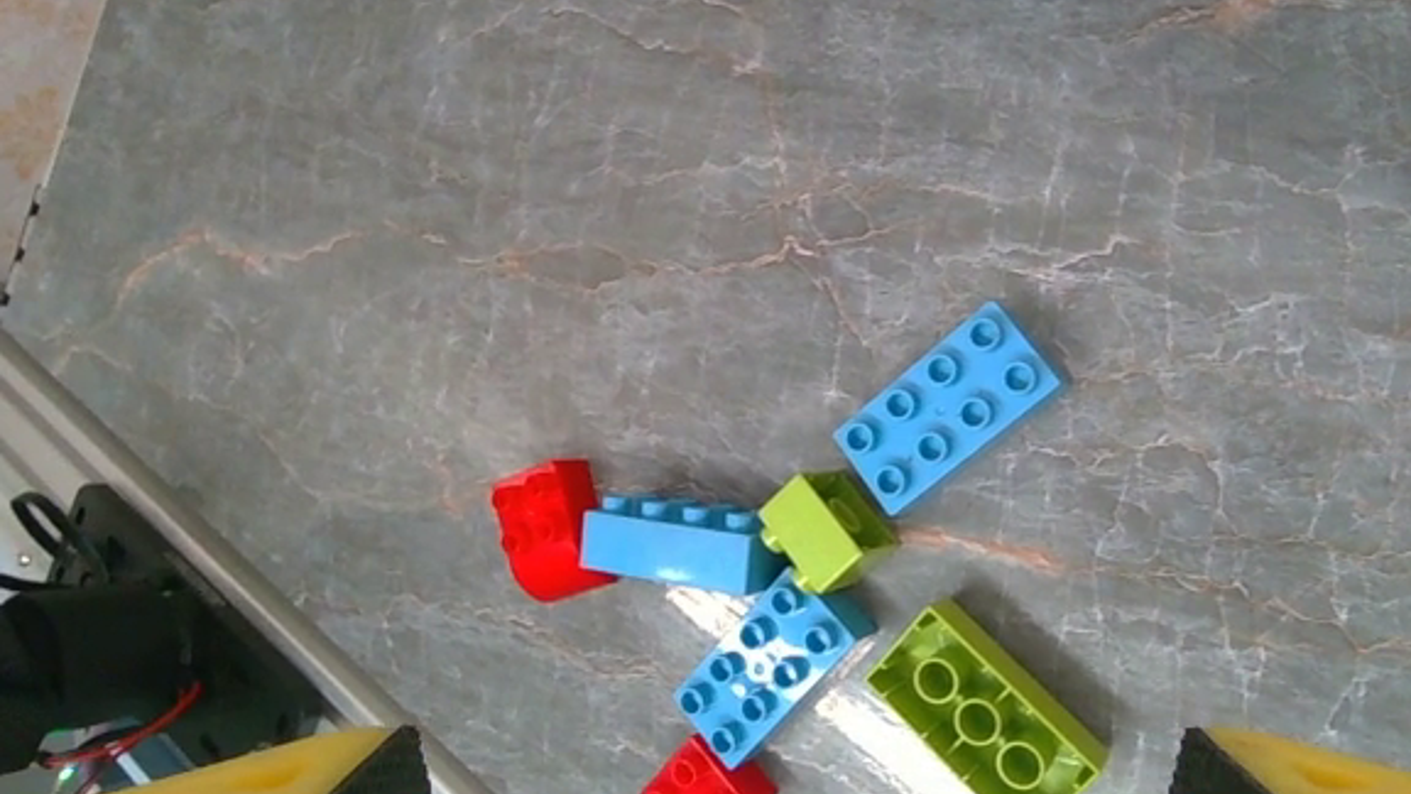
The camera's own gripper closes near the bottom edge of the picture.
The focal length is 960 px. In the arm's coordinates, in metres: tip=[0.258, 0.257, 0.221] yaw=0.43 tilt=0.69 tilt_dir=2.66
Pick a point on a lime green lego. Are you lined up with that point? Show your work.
Lime green lego: pixel (1005, 736)
Where the gripper would land if lowered vertically: (1117, 579)
Gap right in the picture ≈ -0.029 m
Gap up in the picture ≈ -0.044 m
Picture right, in the arm's axes = (cos(yaw), sin(yaw)) = (cos(0.43), sin(0.43)) = (0.909, 0.417)
Picture up, in the arm's axes = (-sin(yaw), cos(yaw)) = (-0.417, 0.909)
Move = gap right · picture right + gap up · picture up = -0.029 · (0.909, 0.417) + (-0.044) · (-0.417, 0.909) = (-0.008, -0.052) m
Target = tip + move = (0.258, 0.257) + (-0.008, -0.052) = (0.250, 0.205) m
Distance to move = √((-0.008)² + (-0.052)²) = 0.053 m
Lined up (within 0.02 m)? 0.053 ≥ 0.02, so no
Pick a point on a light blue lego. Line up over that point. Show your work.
Light blue lego: pixel (983, 381)
Where the gripper would land if lowered vertically: (1117, 579)
Gap right in the picture ≈ -0.032 m
Gap up in the picture ≈ 0.058 m
Picture right, in the arm's axes = (cos(yaw), sin(yaw)) = (cos(0.43), sin(0.43)) = (0.909, 0.417)
Picture up, in the arm's axes = (-sin(yaw), cos(yaw)) = (-0.417, 0.909)
Move = gap right · picture right + gap up · picture up = -0.032 · (0.909, 0.417) + 0.058 · (-0.417, 0.909) = (-0.053, 0.039) m
Target = tip + move = (0.258, 0.257) + (-0.053, 0.039) = (0.205, 0.296) m
Distance to move = √((-0.053)² + 0.039²) = 0.066 m
Already lined up (within 0.02 m)? 0.066 ≥ 0.02, so no
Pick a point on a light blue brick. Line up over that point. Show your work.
Light blue brick: pixel (655, 540)
Where the gripper would land if lowered vertically: (1117, 579)
Gap right in the picture ≈ -0.136 m
Gap up in the picture ≈ 0.010 m
Picture right, in the arm's axes = (cos(yaw), sin(yaw)) = (cos(0.43), sin(0.43)) = (0.909, 0.417)
Picture up, in the arm's axes = (-sin(yaw), cos(yaw)) = (-0.417, 0.909)
Move = gap right · picture right + gap up · picture up = -0.136 · (0.909, 0.417) + 0.010 · (-0.417, 0.909) = (-0.128, -0.048) m
Target = tip + move = (0.258, 0.257) + (-0.128, -0.048) = (0.130, 0.209) m
Distance to move = √((-0.128)² + (-0.048)²) = 0.137 m
Already lined up (within 0.02 m)? 0.137 ≥ 0.02, so no
